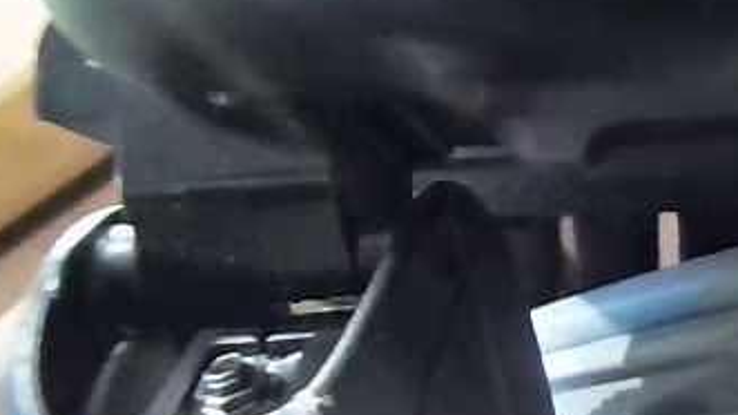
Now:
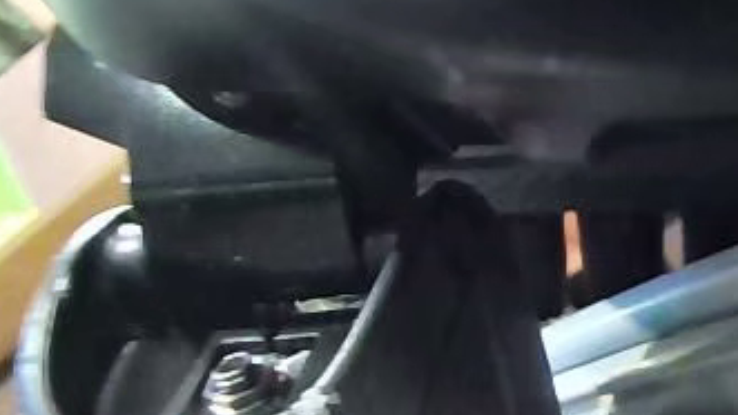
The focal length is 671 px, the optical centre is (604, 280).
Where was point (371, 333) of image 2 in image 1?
on the gripper
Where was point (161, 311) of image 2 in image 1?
on the gripper
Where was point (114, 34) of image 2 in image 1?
on the gripper
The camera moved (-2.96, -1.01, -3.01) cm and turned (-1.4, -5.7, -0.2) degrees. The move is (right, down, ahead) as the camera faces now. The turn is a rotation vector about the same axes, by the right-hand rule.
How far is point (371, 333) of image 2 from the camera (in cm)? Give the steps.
Same point in image 1: it moves with the camera, so can't triangulate
Depth by eye: about 5.4 cm
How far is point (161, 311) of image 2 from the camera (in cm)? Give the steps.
Same point in image 1: it moves with the camera, so can't triangulate
Depth by eye: about 6.3 cm
